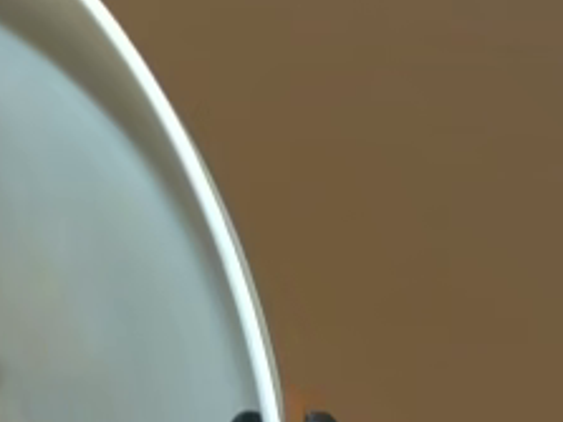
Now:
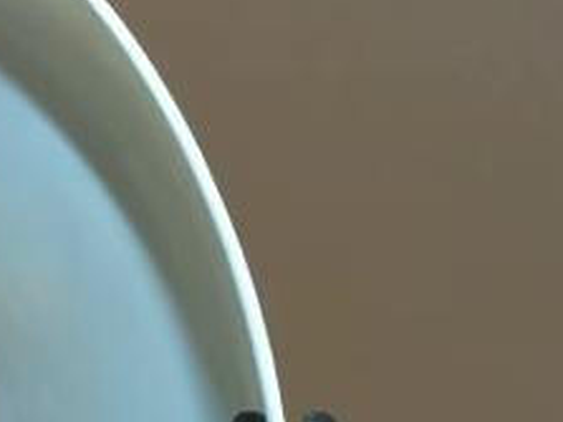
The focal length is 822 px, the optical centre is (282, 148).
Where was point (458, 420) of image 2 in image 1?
out of view
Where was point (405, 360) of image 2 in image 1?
[548, 270]
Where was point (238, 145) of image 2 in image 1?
[331, 89]
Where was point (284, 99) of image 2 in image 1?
[366, 32]
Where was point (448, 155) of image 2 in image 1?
[548, 50]
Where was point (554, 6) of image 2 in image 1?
out of view
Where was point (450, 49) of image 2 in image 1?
out of view
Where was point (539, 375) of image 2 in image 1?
out of view
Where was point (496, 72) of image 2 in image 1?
out of view
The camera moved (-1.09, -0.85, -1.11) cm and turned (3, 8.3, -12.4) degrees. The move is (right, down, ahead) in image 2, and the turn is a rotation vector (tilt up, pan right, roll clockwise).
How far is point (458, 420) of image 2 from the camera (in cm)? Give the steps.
Same point in image 1: out of view, so can't triangulate
Depth: about 49.5 cm
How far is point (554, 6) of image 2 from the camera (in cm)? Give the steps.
Same point in image 1: out of view, so can't triangulate
Depth: about 45.1 cm
